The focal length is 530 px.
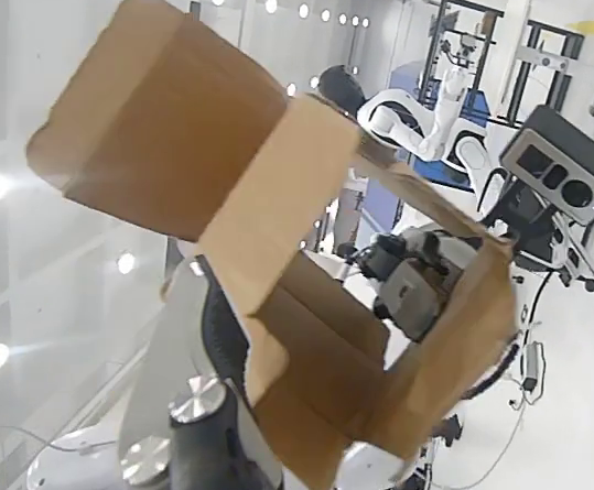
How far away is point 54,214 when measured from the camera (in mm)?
5640

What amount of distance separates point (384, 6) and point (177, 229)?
24.643ft

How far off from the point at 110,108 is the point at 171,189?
34 mm

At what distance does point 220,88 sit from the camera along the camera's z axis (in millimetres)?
211

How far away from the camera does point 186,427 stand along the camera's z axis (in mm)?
91

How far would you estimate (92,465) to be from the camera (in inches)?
22.06

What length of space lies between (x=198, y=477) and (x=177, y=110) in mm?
156

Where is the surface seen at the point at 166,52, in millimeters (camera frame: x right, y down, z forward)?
(-43, -68, 203)

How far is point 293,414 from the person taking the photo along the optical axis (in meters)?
0.173

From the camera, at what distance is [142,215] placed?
222 mm

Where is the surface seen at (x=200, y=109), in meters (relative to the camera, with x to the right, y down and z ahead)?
(-0.033, -0.050, 0.212)

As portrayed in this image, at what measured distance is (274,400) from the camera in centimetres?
17.4

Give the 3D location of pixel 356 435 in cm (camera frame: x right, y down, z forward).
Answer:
(2.1, 6.3, 17.9)

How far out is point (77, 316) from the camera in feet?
20.038

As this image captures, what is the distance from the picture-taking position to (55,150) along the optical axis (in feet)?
0.709
